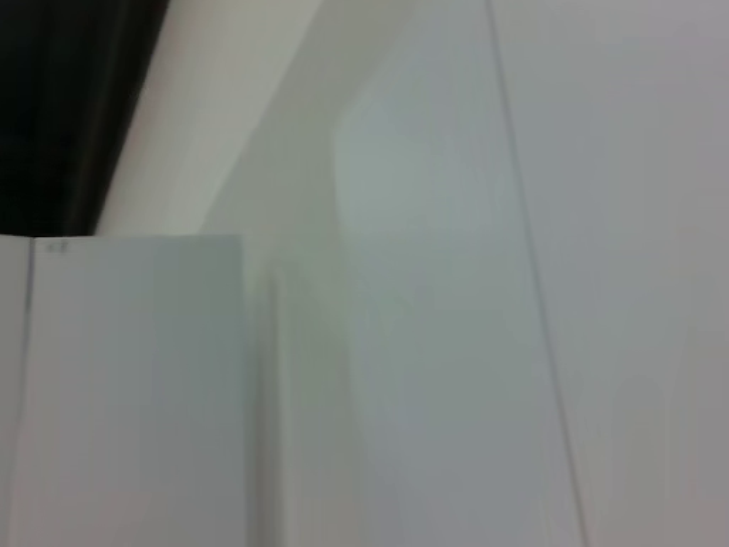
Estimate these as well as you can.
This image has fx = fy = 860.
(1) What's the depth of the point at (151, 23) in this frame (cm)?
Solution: 266.9
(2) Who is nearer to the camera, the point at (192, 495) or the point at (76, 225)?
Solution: point at (192, 495)
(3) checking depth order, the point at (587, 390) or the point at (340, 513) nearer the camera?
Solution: point at (587, 390)
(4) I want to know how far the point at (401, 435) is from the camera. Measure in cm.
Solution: 93.5
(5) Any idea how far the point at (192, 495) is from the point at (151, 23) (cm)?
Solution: 178.4
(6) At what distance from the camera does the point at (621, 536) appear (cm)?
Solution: 62.8
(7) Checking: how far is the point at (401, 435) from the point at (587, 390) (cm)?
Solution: 30.5
